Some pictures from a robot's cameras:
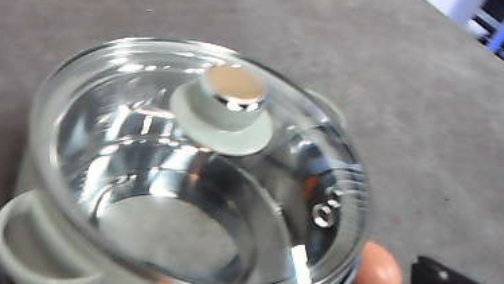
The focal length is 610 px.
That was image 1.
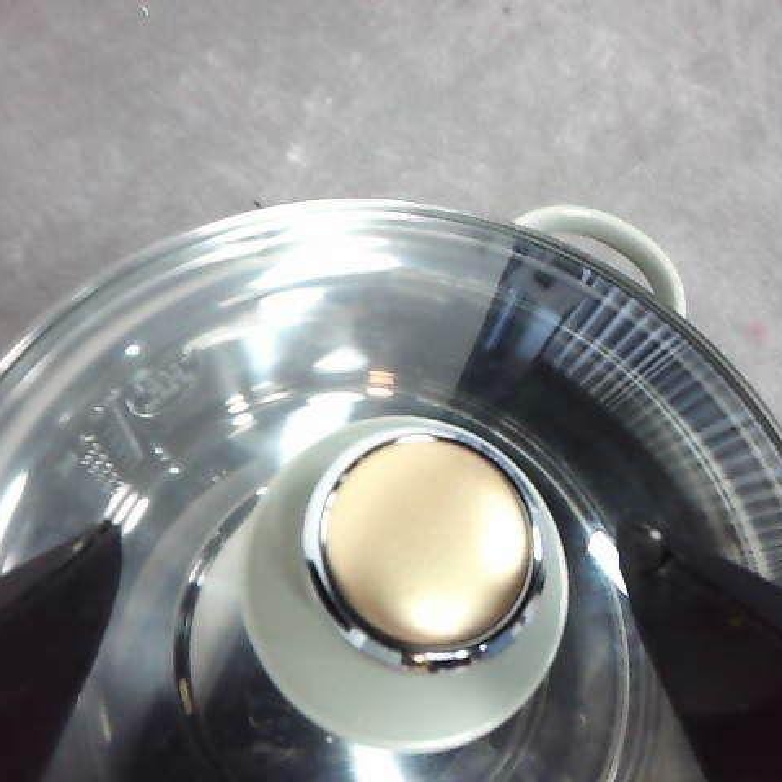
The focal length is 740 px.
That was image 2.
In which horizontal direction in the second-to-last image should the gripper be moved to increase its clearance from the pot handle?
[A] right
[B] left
[A] right
